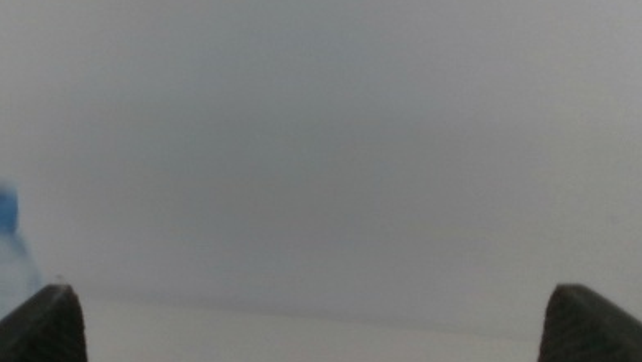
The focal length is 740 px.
Guess how far the surface at (32, 50) is from the lens. Give it in mm. Just the number. Answer: 618
Distance from camera to the surface at (519, 137): does it exceed 300 millimetres? Return a boolean. Answer: True
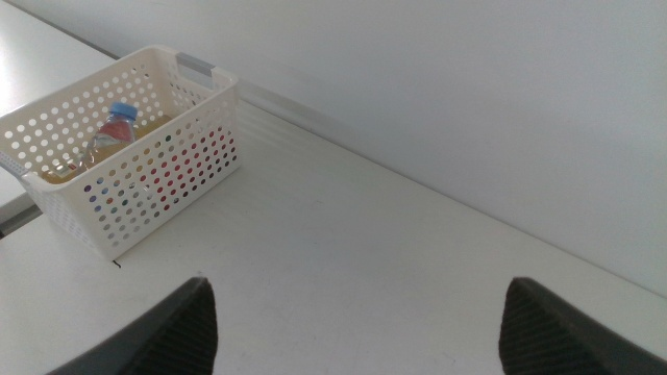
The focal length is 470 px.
Guess how far the surface at (494, 293) is from the lens. Give it in mm. Just the number. Answer: 550
Distance from camera to the surface at (275, 198): does it exceed 1200 millimetres? Return a boolean. Answer: False
